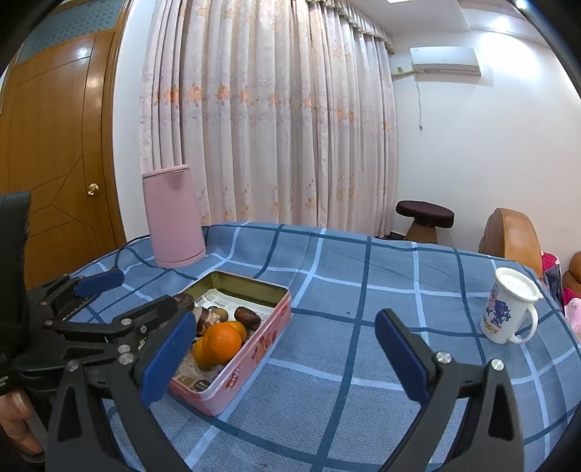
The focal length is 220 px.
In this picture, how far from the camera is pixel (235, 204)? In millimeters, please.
about 1260 millimeters
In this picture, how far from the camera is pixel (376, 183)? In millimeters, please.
about 2033 millimeters
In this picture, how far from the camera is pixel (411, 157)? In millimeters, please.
about 2056 millimeters
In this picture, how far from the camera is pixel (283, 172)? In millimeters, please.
about 1375 millimeters
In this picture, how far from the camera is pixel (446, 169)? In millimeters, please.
about 1800 millimeters
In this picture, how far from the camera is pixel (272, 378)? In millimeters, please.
about 222 millimeters
